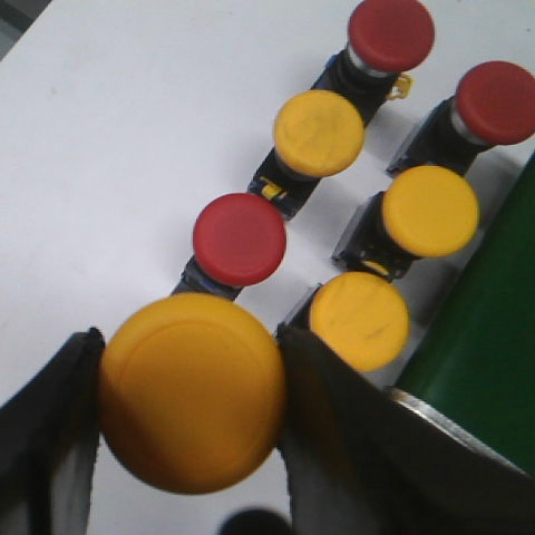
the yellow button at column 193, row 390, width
1.5 inches

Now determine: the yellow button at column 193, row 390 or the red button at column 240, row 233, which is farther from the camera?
The red button

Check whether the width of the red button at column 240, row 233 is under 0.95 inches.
No

